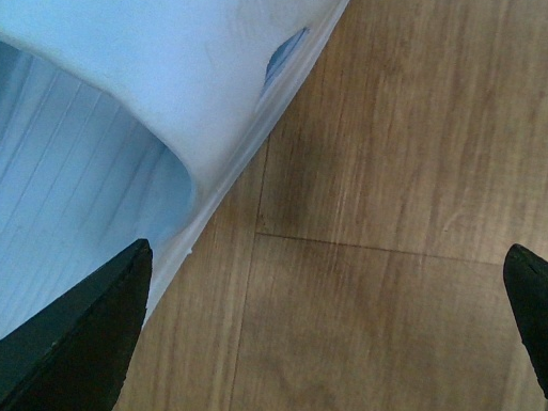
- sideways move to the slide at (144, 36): Left by 4.5 cm.
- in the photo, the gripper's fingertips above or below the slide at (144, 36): Below.
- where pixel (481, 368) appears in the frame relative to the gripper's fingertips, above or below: Below.
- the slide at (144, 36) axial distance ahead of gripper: 2.9 cm.
